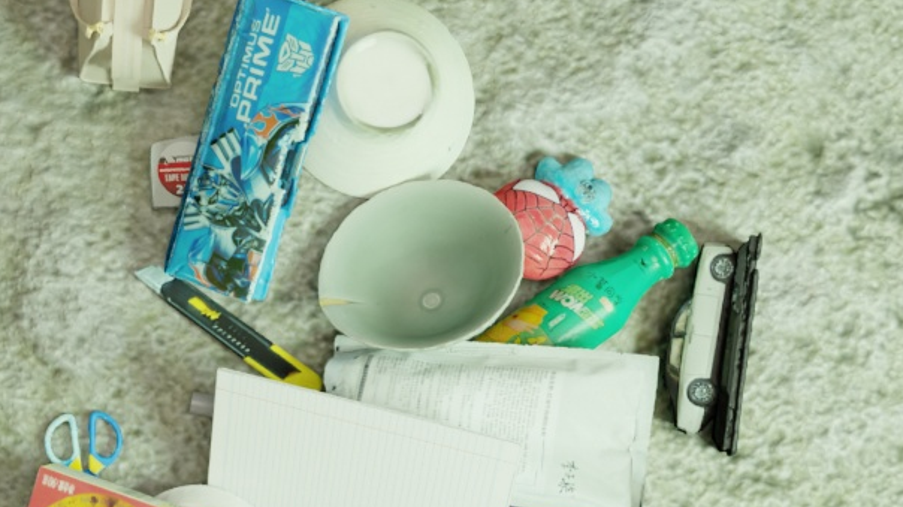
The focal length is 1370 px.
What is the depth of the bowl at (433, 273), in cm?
116.4
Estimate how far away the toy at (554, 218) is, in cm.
118.6
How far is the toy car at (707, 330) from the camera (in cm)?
120.2
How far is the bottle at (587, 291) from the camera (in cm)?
118.7
